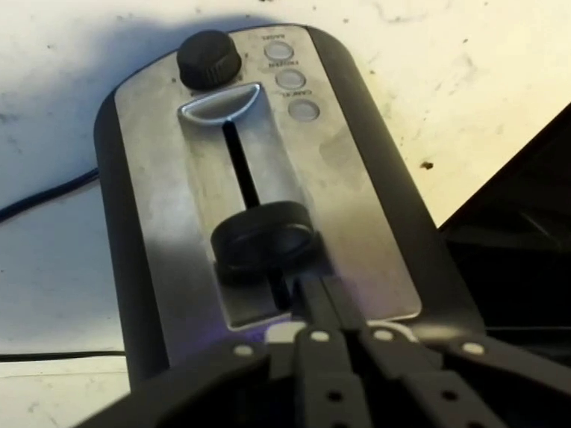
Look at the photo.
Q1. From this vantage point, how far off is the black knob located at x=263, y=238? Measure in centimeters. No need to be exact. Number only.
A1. 19

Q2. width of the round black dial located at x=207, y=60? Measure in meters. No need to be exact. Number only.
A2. 0.03

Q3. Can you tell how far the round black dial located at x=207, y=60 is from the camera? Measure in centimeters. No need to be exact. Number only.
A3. 23

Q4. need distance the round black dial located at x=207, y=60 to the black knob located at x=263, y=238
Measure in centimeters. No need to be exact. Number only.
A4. 9

